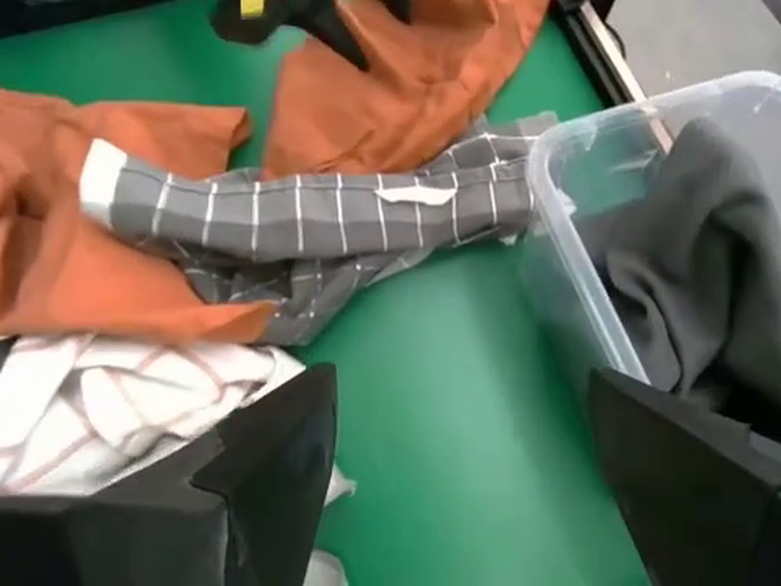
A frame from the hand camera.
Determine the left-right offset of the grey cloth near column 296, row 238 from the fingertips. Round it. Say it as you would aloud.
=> four inches left
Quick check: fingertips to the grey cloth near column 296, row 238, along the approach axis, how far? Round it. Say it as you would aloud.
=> ten inches
